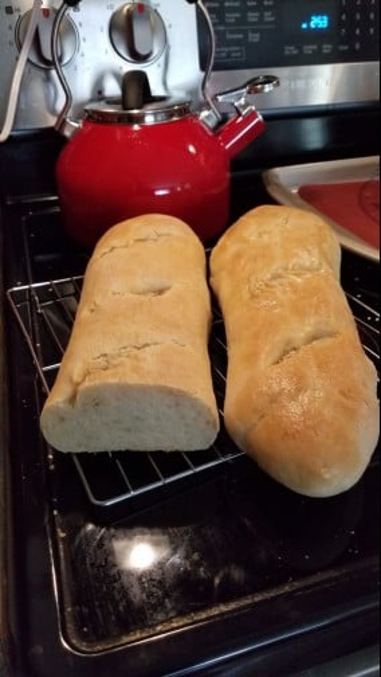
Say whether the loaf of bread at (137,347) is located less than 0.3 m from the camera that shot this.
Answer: no
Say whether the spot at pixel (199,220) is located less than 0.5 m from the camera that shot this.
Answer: no
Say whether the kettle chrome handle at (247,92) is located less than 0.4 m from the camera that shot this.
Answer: no
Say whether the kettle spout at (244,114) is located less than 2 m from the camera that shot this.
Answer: yes
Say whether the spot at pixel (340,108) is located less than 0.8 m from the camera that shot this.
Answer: no
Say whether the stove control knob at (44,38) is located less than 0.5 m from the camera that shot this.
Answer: no
